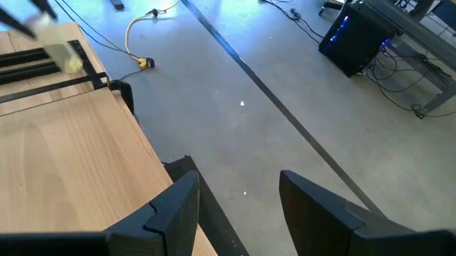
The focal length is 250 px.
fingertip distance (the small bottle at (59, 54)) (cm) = 29.1
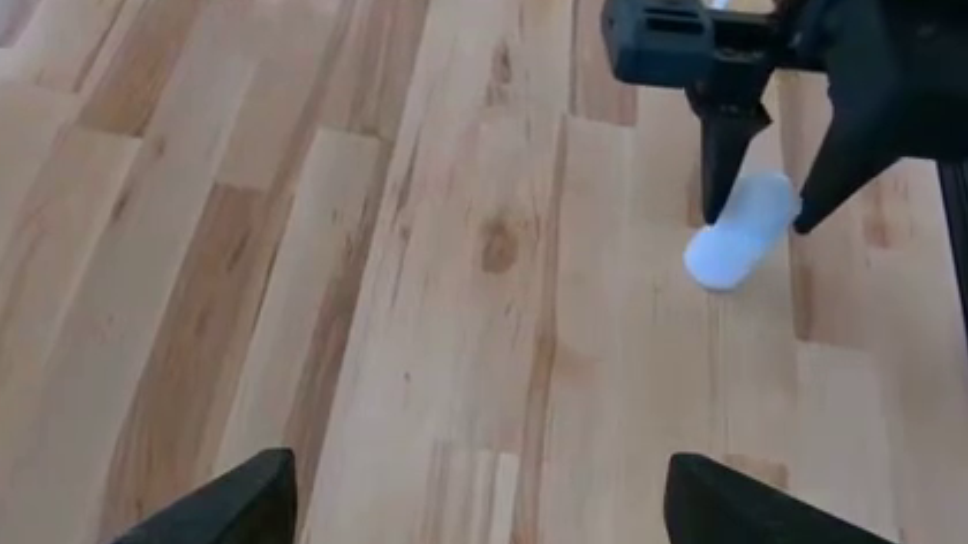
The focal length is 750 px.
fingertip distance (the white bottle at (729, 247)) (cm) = 29.5
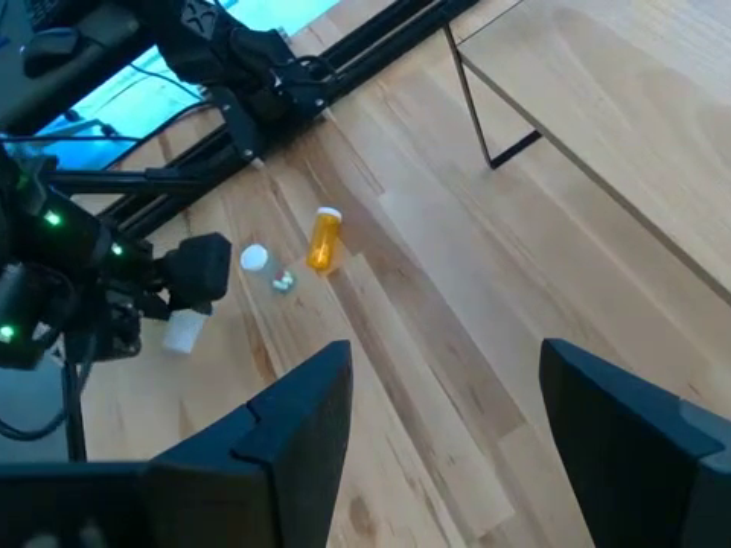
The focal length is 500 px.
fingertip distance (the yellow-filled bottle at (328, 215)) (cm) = 42.0
